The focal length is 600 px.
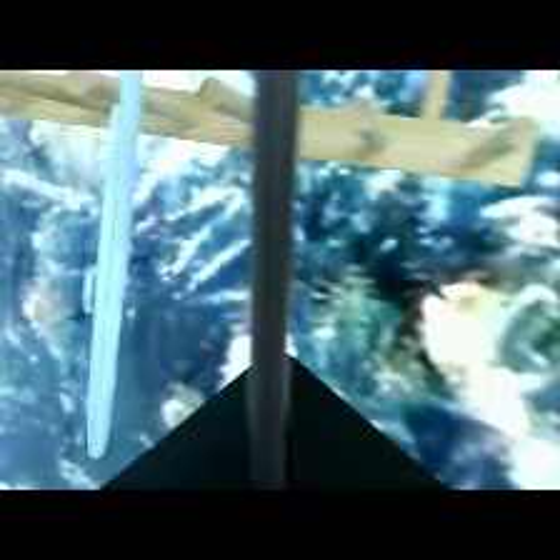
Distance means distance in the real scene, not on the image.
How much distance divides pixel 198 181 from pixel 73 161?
0.063 m

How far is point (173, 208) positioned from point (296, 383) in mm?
142

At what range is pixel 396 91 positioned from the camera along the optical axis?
23.4 cm

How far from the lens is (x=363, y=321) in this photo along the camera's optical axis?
0.251 m

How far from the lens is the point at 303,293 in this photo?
255 mm

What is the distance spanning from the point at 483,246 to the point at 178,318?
134mm

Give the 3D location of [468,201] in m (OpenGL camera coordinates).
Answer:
(0.081, 0.034, -0.234)

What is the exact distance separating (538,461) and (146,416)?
0.171m

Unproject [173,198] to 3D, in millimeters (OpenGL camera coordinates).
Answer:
(-39, 40, -267)

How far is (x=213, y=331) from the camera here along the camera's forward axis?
0.882 ft

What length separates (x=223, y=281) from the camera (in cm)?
26.5

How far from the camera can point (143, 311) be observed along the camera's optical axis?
27.9 centimetres

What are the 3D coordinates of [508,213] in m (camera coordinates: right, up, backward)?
(0.095, 0.029, -0.230)

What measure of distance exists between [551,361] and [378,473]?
14.8cm

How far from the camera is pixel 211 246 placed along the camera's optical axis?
264 millimetres

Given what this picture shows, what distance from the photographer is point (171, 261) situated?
271 millimetres

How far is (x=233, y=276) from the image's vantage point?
0.263 m
